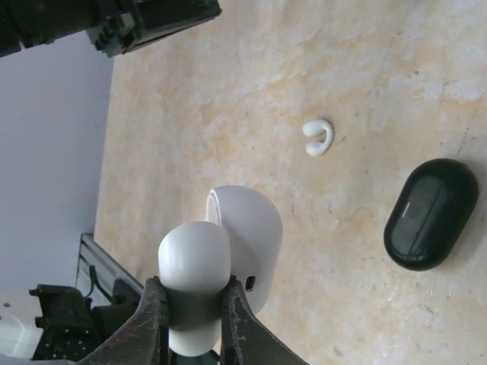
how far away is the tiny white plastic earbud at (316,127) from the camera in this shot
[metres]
About 0.314 metres
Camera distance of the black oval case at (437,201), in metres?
About 0.224 metres
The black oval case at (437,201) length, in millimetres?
About 65 millimetres
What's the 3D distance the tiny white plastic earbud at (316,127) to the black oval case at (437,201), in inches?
About 4.7 inches
